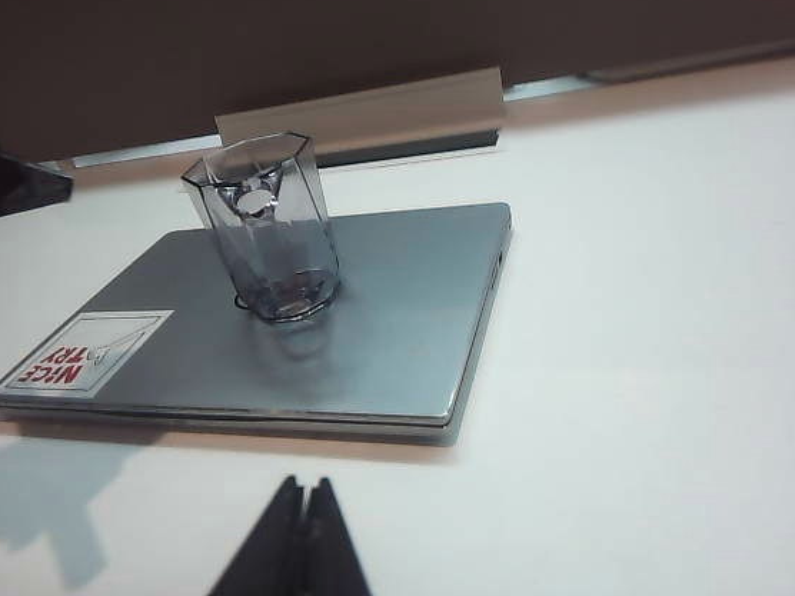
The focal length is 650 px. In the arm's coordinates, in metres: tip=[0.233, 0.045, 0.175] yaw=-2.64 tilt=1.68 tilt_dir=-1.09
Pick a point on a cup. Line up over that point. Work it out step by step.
Cup: pixel (265, 230)
Going straight down, the gripper lands: below the picture
Error right in the picture ≈ -0.074 m
Error up in the picture ≈ 0.279 m
Picture right, in the arm's axes = (cos(yaw), sin(yaw)) = (cos(-2.64), sin(-2.64)) = (-0.877, -0.481)
Picture up, in the arm's axes = (-sin(yaw), cos(yaw)) = (0.481, -0.877)
Move = error right · picture right + error up · picture up = -0.074 · (-0.877, -0.481) + 0.279 · (0.481, -0.877) = (0.199, -0.209) m
Goal = tip + move = (0.233, 0.045) + (0.199, -0.209) = (0.432, -0.164) m
Distance to move = √(0.199² + (-0.209)²) = 0.289 m
Lined up before moving (within 0.02 m)? 0.289 ≥ 0.02, so no
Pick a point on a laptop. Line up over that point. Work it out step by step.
Laptop: pixel (392, 326)
Going straight down, the gripper lands: below the picture
Error right in the picture ≈ -0.014 m
Error up in the picture ≈ 0.260 m
Picture right, in the arm's axes = (cos(yaw), sin(yaw)) = (cos(-2.64), sin(-2.64)) = (-0.877, -0.481)
Picture up, in the arm's axes = (-sin(yaw), cos(yaw)) = (0.481, -0.877)
Move = error right · picture right + error up · picture up = -0.014 · (-0.877, -0.481) + 0.260 · (0.481, -0.877) = (0.137, -0.221) m
Goal = tip + move = (0.233, 0.045) + (0.137, -0.221) = (0.370, -0.176) m
Distance to move = √(0.137² + (-0.221)²) = 0.260 m
Lined up before moving (within 0.02 m)? 0.260 ≥ 0.02, so no
